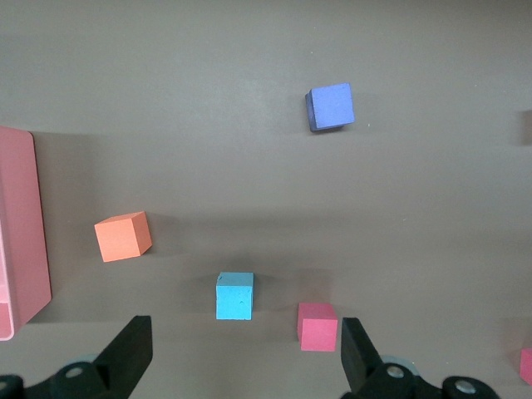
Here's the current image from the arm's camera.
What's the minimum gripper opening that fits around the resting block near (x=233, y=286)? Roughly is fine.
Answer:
Around 6 cm across.
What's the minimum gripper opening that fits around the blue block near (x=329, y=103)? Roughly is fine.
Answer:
Around 7 cm across.
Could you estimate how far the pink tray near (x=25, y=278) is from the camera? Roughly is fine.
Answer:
Maybe 50 cm.
